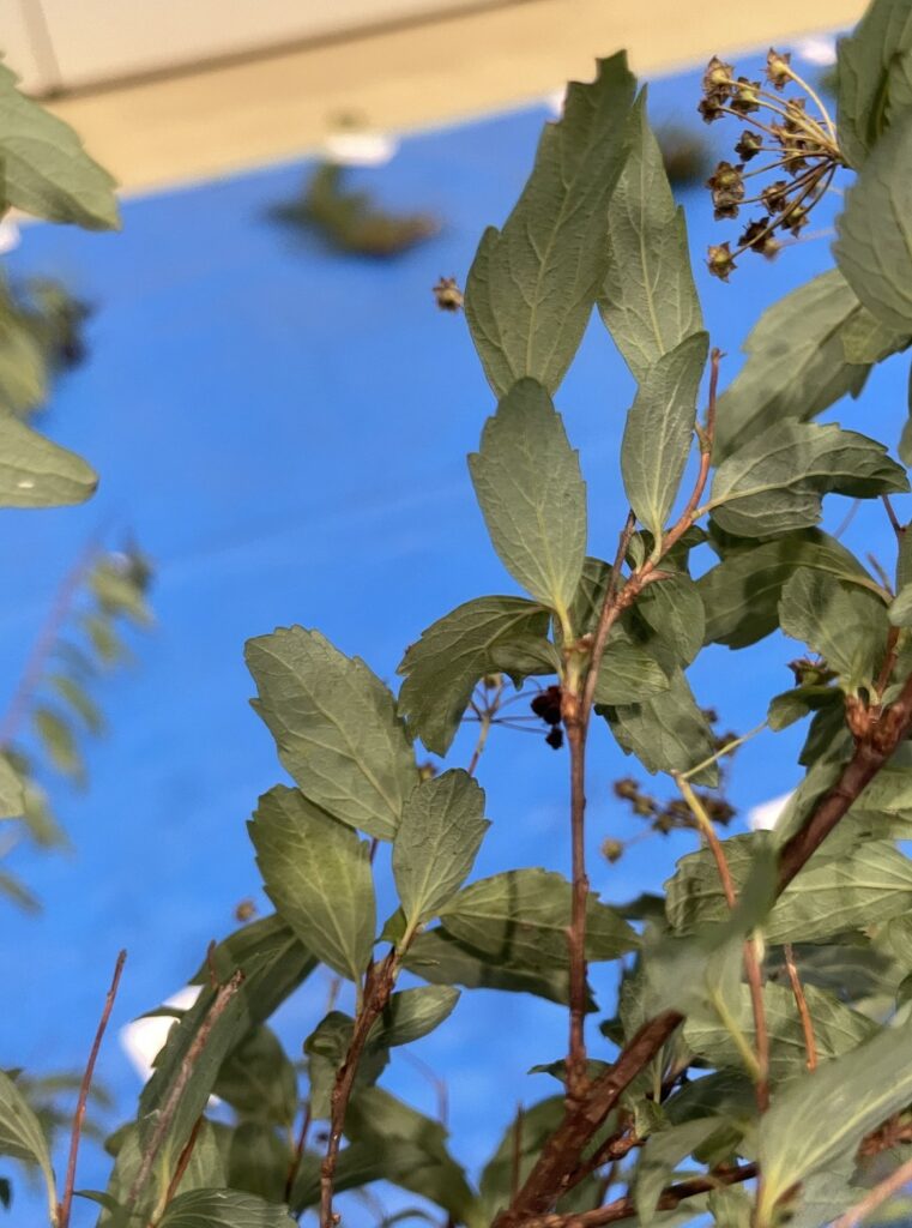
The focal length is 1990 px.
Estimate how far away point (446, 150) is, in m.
0.78
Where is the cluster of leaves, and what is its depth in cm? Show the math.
Pixel: (352, 216)
Opposite edges: (276, 205), (429, 238)
Size in the image = sqrt((429 - 276)**2 + (238 - 205)**2) = 157 px
Actual size ~ 5.8 cm
Depth = focal length * actual size / size in the image = 1990 * 5.8 / 157 = 73.5 cm
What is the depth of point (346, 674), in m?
0.26
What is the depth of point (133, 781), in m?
0.57
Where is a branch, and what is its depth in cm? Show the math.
Pixel: (183, 1082)
Opposite edges: (127, 1203), (240, 969)
Size in the image = sqrt((240 - 127)**2 + (1203 - 969)**2) = 260 px
Actual size ~ 3.1 cm
Depth = focal length * actual size / size in the image = 1990 * 3.1 / 260 = 23.7 cm
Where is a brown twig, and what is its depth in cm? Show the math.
Pixel: (749, 943)
Opposite edges: (682, 776), (768, 1106)
Size in the image = sqrt((768 - 682)**2 + (1106 - 776)**2) = 341 px
Actual size ~ 3.7 cm
Depth = focal length * actual size / size in the image = 1990 * 3.7 / 341 = 21.6 cm
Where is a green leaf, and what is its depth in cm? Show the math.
Pixel: (551, 239)
Opposite edges: (497, 396), (620, 54)
Size in the image = sqrt((620 - 497)**2 + (396 - 54)**2) = 363 px
Actual size ~ 4.2 cm
Depth = focal length * actual size / size in the image = 1990 * 4.2 / 363 = 23.0 cm
